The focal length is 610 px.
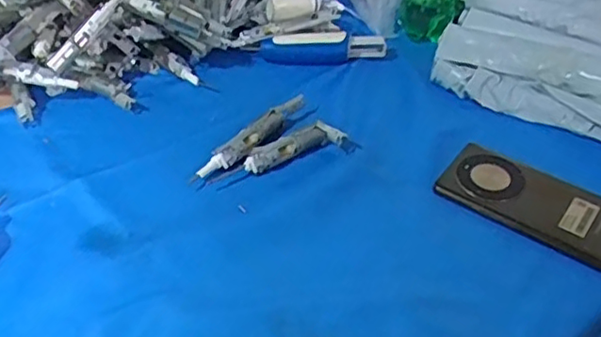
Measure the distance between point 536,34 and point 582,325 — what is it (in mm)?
297

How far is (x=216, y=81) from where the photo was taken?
63.0cm

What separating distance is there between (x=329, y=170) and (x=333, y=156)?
18mm

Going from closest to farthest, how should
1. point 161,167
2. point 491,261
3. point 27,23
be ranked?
point 491,261, point 161,167, point 27,23

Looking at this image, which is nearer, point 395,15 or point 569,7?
point 569,7

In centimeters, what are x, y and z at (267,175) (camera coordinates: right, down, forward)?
(-2.9, 0.6, 52.9)

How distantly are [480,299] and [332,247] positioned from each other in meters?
0.12

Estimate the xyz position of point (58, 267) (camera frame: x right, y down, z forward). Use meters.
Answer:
(-0.179, 0.074, 0.455)

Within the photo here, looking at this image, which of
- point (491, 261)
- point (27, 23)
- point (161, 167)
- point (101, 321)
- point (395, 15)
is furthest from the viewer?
point (395, 15)

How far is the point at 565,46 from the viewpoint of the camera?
584 mm

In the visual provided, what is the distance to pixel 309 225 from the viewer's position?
19.22 inches

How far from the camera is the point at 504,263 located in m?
0.46

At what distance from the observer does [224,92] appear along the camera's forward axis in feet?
2.02

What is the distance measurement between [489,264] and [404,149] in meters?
0.14

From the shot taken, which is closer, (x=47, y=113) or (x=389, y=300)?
(x=389, y=300)

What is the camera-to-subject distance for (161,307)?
16.89 inches

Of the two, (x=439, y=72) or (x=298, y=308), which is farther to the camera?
(x=439, y=72)

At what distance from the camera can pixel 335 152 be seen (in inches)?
21.65

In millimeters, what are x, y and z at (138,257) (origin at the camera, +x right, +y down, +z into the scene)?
(-121, 67, 461)

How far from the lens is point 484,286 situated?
45.0 centimetres

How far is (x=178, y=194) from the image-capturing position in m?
0.51

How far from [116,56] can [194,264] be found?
282mm

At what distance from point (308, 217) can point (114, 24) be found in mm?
295
